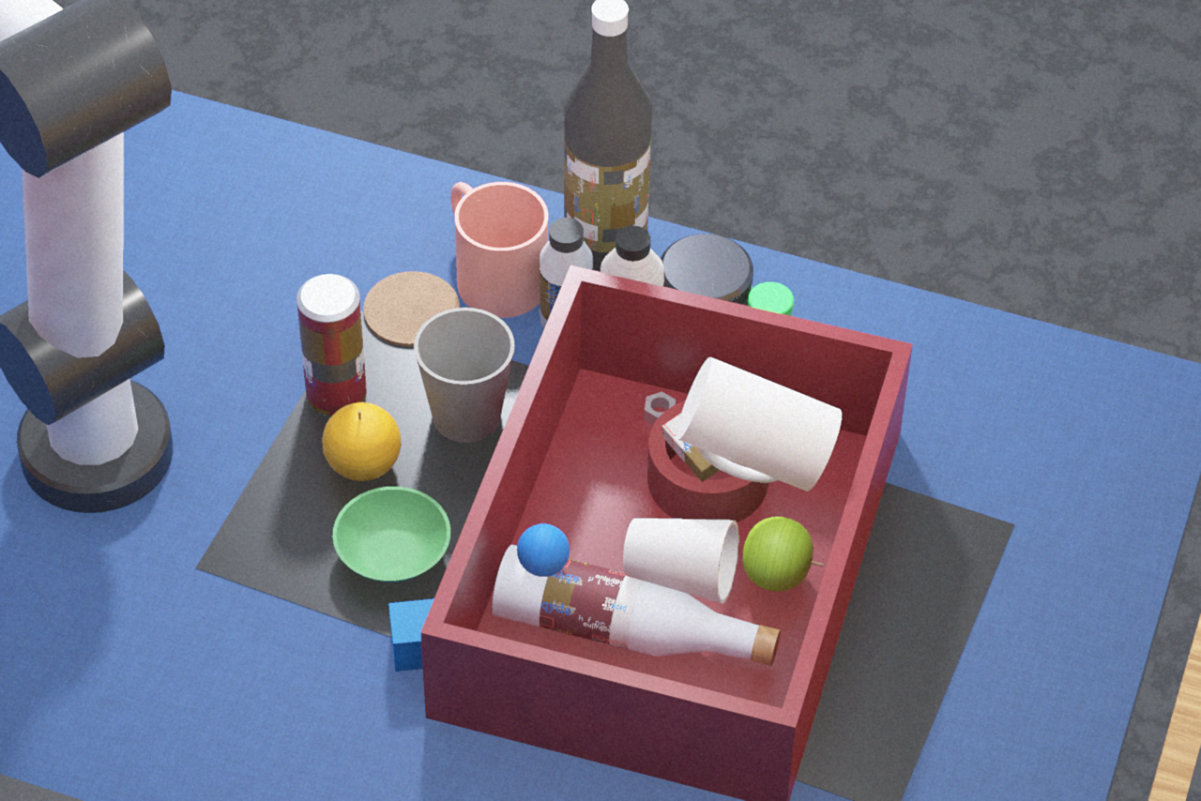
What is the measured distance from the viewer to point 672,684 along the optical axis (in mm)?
2351

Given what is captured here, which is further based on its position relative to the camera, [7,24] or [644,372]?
[644,372]

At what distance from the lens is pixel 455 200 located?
276.3 cm

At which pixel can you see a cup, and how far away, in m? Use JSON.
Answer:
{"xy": [683, 555], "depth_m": 2.445}

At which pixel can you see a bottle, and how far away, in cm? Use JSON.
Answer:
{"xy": [624, 612], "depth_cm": 247.0}

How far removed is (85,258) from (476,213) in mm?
486

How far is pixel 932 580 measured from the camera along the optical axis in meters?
2.564

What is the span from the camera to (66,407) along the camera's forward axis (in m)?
2.486

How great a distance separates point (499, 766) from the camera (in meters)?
2.443

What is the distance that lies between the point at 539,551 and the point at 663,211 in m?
1.565

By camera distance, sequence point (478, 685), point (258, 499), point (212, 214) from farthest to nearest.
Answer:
1. point (212, 214)
2. point (258, 499)
3. point (478, 685)

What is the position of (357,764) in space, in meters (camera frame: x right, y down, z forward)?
(-0.194, 0.290, 2.443)

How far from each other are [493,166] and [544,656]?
1729 mm

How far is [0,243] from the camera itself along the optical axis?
279.3cm

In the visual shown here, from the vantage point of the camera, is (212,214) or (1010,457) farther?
(212,214)

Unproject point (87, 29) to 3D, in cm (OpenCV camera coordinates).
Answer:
(-36.5, -26.4, 218.3)

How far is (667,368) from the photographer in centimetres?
266.7

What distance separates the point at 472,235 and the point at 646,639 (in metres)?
0.471

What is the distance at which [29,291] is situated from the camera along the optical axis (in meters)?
2.427
